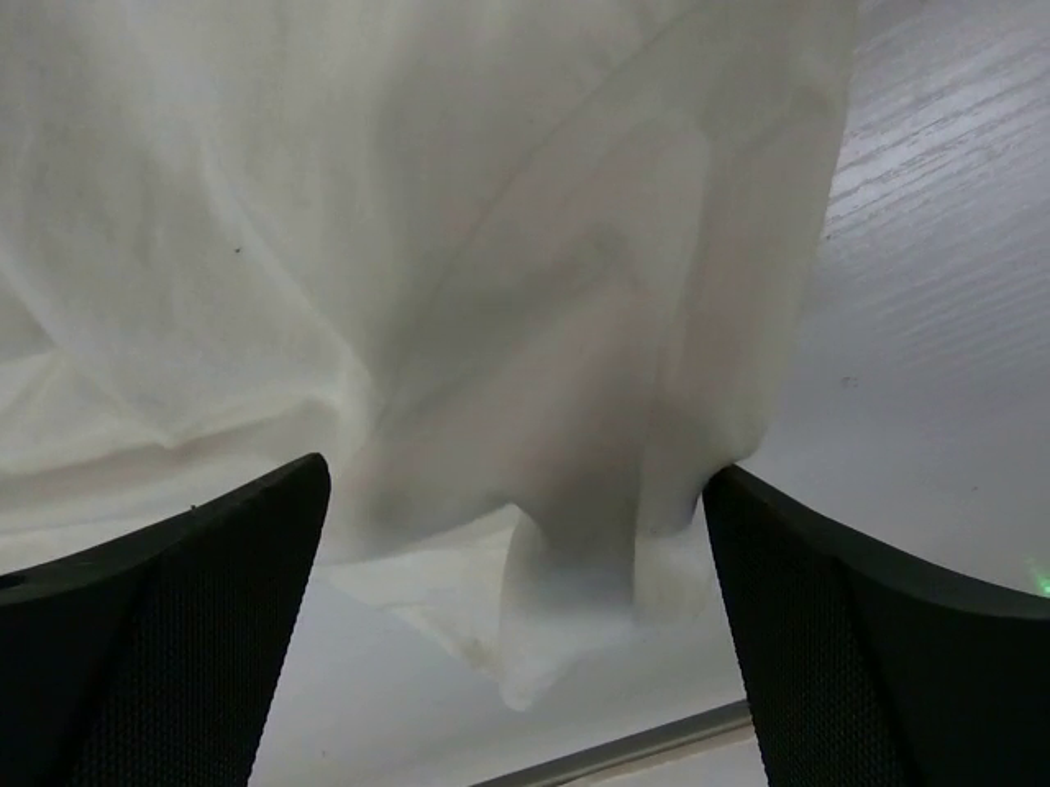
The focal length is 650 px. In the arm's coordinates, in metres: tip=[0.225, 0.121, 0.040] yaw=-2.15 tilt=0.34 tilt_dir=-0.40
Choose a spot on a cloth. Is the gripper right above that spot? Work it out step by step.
Cloth: pixel (471, 250)
Spot straight below the gripper: (521, 427)
Error right in the picture ~ -0.013 m
Error up in the picture ~ 0.042 m
Picture right, in the arm's axes = (cos(yaw), sin(yaw)) = (cos(-2.15), sin(-2.15)) = (-0.547, -0.837)
Picture up, in the arm's axes = (-sin(yaw), cos(yaw)) = (0.837, -0.547)
Move = error right * picture right + error up * picture up = -0.013 * (-0.547, -0.837) + 0.042 * (0.837, -0.547) = (0.042, -0.012) m
Goal = tip + move = (0.225, 0.121) + (0.042, -0.012) = (0.267, 0.109) m
Distance to move = sqrt(0.042**2 + (-0.012)**2) = 0.044 m
Lined up (within 0.02 m)? 0.044 >= 0.02, so no
